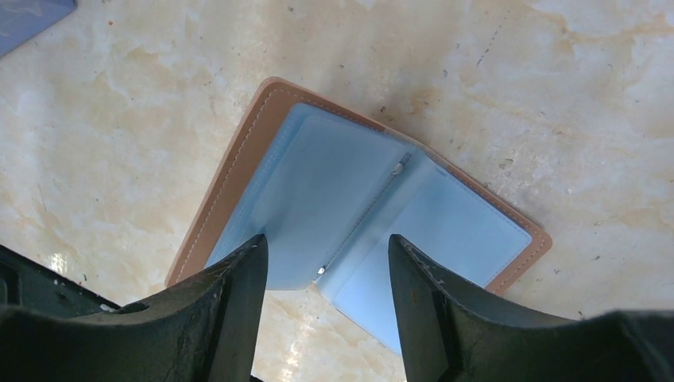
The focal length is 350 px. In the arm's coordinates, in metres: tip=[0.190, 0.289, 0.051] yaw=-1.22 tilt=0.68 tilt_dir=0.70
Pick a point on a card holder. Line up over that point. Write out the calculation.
Card holder: at (334, 183)
Going straight down, the gripper lands at: (331, 236)
Offset right in the picture ≈ 0.004 m
Offset up in the picture ≈ 0.026 m
Picture right, in the arm's axes = (cos(yaw), sin(yaw)) = (cos(-1.22), sin(-1.22)) = (0.344, -0.939)
Picture up, in the arm's axes = (-sin(yaw), cos(yaw)) = (0.939, 0.344)
Move = offset right × picture right + offset up × picture up = 0.004 × (0.344, -0.939) + 0.026 × (0.939, 0.344) = (0.026, 0.005) m
Target = tip + move = (0.190, 0.289) + (0.026, 0.005) = (0.216, 0.294) m
Length of the move = √(0.026² + 0.005²) = 0.026 m
Lined up before the move (within 0.02 m)? 0.026 ≥ 0.02, so no
